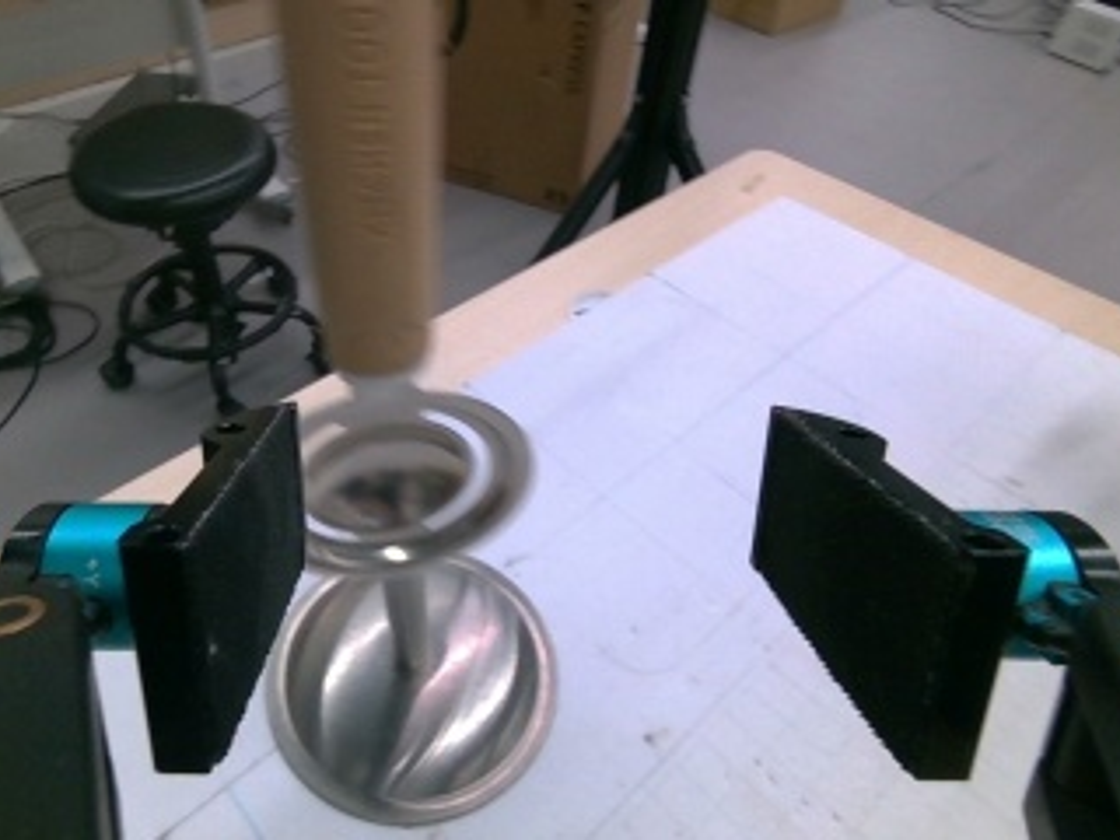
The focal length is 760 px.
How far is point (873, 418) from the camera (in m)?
0.522
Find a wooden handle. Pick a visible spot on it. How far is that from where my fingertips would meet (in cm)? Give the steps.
Where the fingertips would meet: pixel (523, 470), depth ≈ 11.4 cm
Wooden handle: pixel (362, 61), depth ≈ 10.7 cm
Ahead = object depth - fingertip depth = 10.7 - 11.4 = -0.7 cm
Right of the fingertips ≈ -2.3 cm
Down from the fingertips ≈ -5.8 cm
Distance = √(ahead² + right² + down²) = √((-0.7)² + (-2.3)² + (-5.8)²) = 6.3 cm
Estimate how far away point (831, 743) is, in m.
0.373
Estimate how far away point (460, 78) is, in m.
1.701
